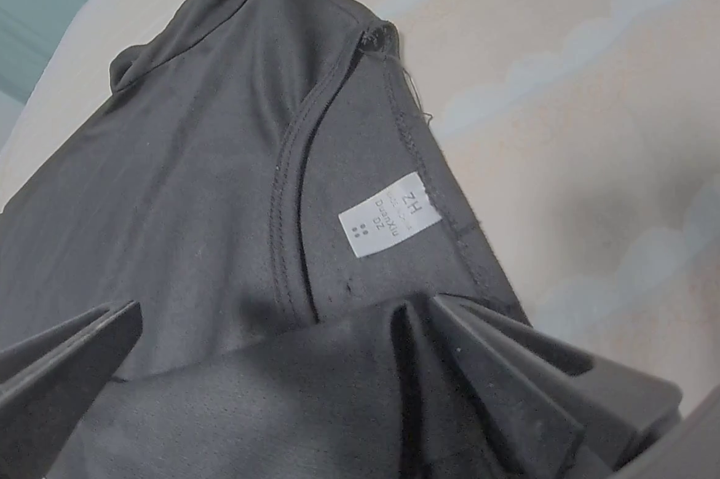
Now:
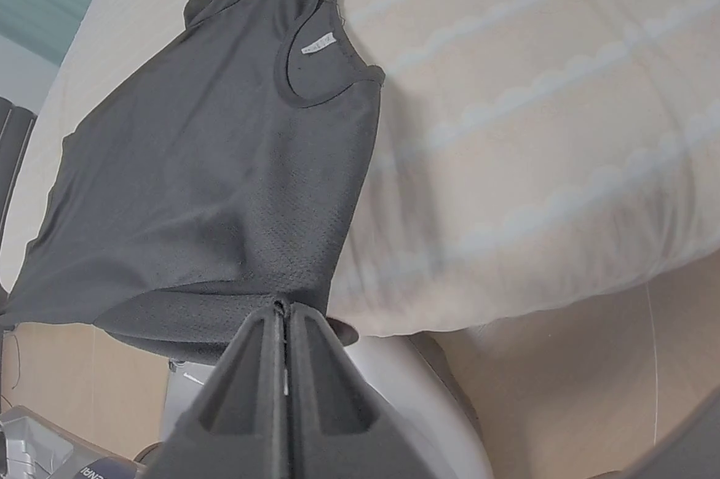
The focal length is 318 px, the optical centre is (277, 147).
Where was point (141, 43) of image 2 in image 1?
[75, 109]
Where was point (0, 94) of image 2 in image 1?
out of view
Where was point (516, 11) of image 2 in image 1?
out of view
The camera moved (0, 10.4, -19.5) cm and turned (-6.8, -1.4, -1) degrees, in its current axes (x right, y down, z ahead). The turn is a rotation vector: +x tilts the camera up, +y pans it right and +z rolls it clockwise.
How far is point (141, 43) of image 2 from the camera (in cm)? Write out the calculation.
In image 1: (75, 109)
Lens distortion: too large to triangulate
Estimated depth ≈ 59.5 cm
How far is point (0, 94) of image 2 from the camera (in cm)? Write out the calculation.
In image 1: out of view, so can't triangulate
Estimated depth ≈ 189.7 cm
